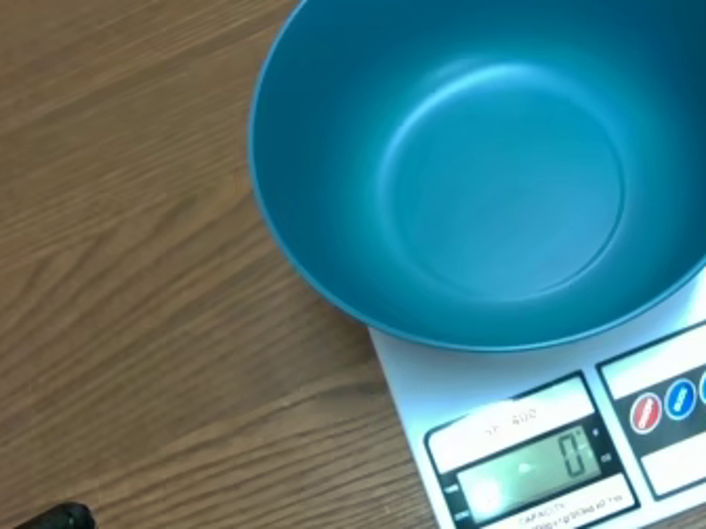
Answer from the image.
> Is the spot at pixel [137, 183] in front of the spot at pixel [316, 399], as seen from the camera? Reply YES or NO.
NO
> Please compare the spot at pixel [26, 120] and the spot at pixel [402, 282] and say which is nearer to the camera.
The spot at pixel [402, 282]
> Quick one: depth of the spot at pixel [517, 393]? A rough figure will do.
263 mm
> Which one is closer to the lens, the spot at pixel [59, 276] or the spot at pixel [412, 236], in this image?
The spot at pixel [412, 236]
